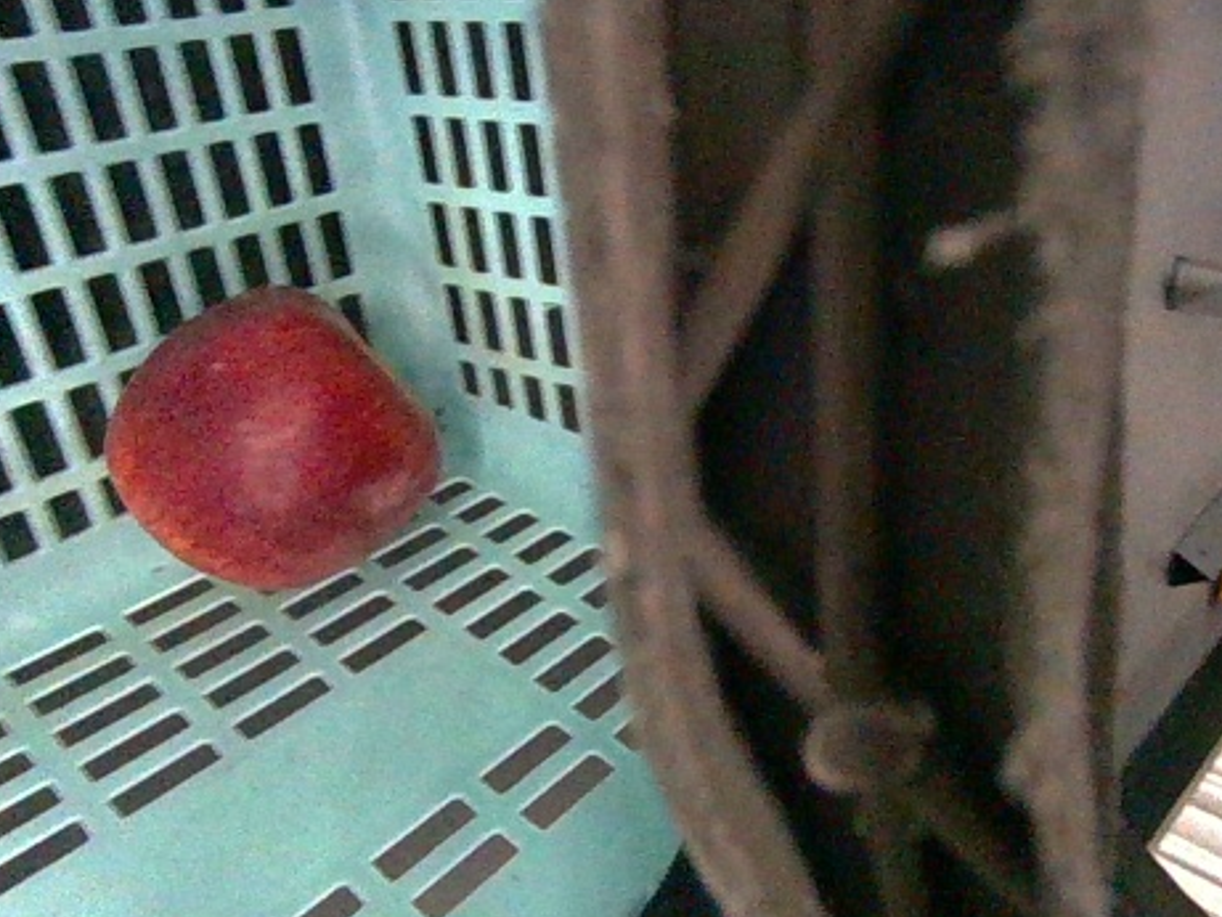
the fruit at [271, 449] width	75 millimetres
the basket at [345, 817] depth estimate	234 millimetres
